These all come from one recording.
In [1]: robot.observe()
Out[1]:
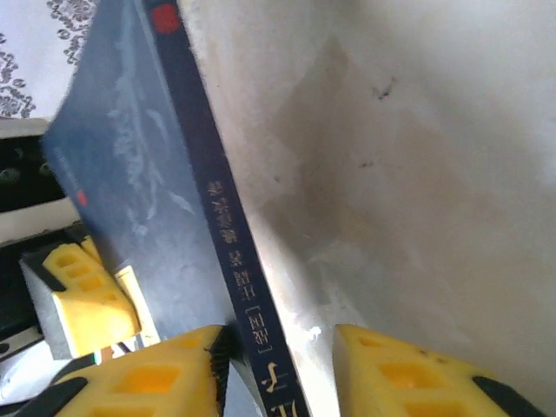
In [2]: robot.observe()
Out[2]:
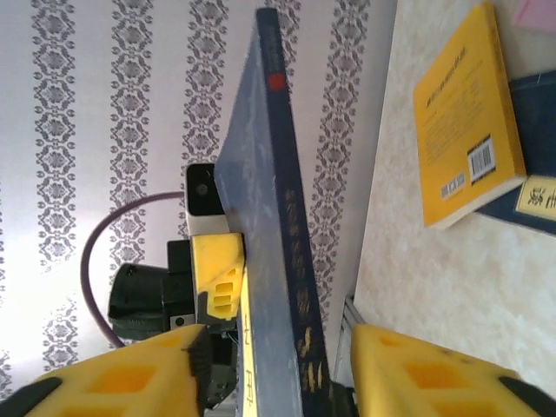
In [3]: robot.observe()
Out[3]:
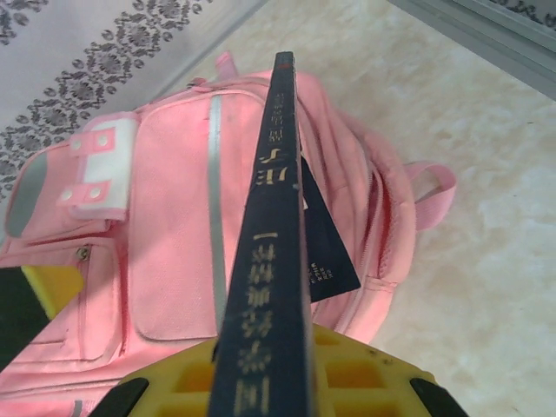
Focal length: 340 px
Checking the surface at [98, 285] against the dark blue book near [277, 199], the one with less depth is the dark blue book near [277, 199].
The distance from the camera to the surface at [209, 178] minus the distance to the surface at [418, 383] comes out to 23 cm.
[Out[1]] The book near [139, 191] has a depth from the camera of 11 cm.
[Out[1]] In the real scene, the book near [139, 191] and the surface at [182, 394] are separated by 7 cm, point to point.
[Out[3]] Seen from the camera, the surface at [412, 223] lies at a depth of 26 cm.
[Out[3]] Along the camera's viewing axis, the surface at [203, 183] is 30 cm out.
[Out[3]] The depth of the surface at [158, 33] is 50 cm.
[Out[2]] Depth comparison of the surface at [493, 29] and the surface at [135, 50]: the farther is the surface at [135, 50].
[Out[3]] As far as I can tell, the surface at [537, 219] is 26 cm from the camera.
